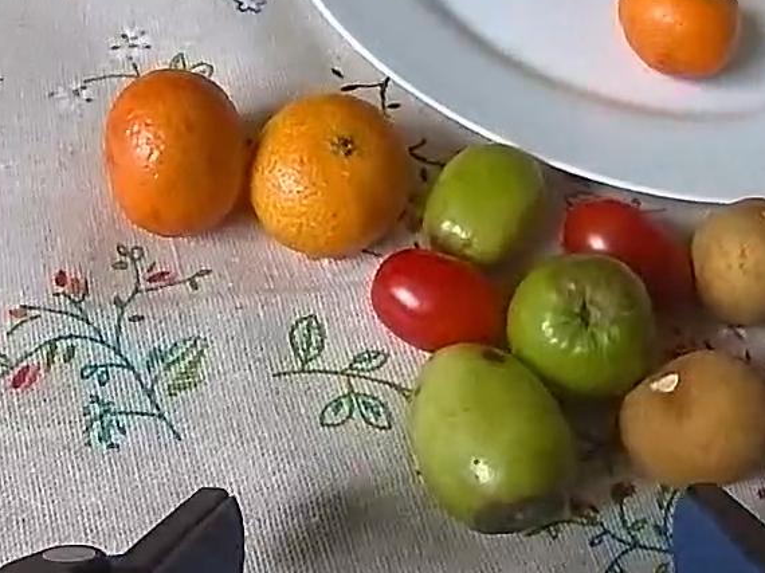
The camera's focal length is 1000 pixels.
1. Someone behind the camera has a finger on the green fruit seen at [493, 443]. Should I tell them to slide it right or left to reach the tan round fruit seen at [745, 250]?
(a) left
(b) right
(b)
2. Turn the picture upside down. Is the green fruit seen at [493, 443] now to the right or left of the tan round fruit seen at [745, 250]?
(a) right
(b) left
(a)
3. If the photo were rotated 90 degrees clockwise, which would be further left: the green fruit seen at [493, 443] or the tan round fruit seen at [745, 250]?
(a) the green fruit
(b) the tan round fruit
(a)
